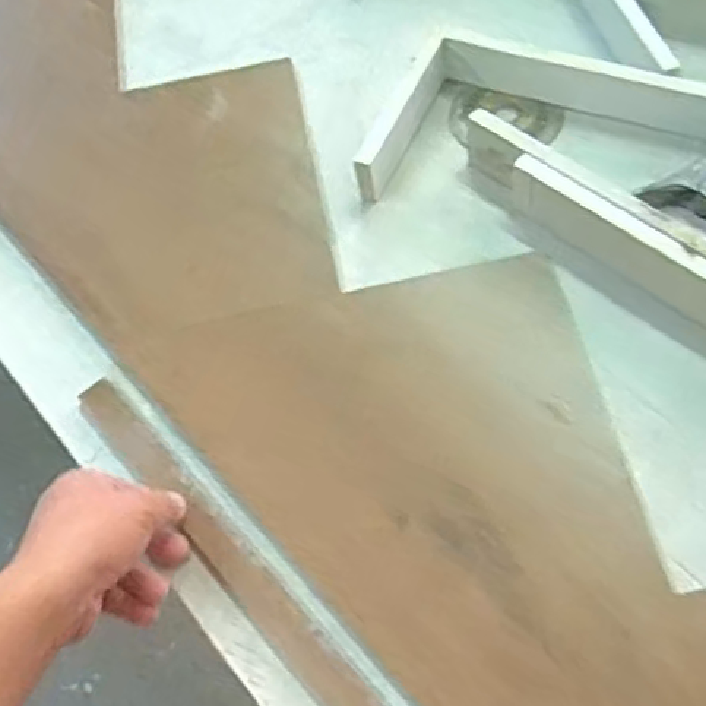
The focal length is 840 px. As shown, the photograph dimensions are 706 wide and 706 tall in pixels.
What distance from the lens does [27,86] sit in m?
0.840

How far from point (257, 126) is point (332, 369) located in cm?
25.7

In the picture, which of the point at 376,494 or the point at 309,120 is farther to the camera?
the point at 309,120

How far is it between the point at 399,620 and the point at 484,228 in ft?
1.072

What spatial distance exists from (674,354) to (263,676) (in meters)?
0.367

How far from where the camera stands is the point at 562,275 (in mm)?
650

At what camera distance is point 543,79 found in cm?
74.0

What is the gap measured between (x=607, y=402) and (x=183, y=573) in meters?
0.315

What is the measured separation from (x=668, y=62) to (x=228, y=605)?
0.542 meters

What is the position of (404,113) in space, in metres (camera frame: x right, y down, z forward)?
(0.043, -0.197, 0.699)

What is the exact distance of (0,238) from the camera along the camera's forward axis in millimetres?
748

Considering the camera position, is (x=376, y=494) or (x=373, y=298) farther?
(x=373, y=298)

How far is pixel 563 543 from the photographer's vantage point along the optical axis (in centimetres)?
53.8

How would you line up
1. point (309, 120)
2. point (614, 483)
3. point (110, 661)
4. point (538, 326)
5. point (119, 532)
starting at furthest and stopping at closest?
point (110, 661)
point (309, 120)
point (538, 326)
point (614, 483)
point (119, 532)

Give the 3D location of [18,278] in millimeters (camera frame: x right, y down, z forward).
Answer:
(-275, -61, 718)

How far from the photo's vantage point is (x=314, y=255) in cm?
68.2

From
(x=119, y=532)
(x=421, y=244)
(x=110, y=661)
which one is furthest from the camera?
(x=110, y=661)

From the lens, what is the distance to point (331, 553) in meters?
0.557

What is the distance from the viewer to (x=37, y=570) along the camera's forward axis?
1.467 feet

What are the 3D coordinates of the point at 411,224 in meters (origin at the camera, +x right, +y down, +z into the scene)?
(0.049, -0.107, 0.701)

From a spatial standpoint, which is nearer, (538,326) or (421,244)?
(538,326)

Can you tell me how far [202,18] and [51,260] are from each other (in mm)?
307

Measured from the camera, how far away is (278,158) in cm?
73.4
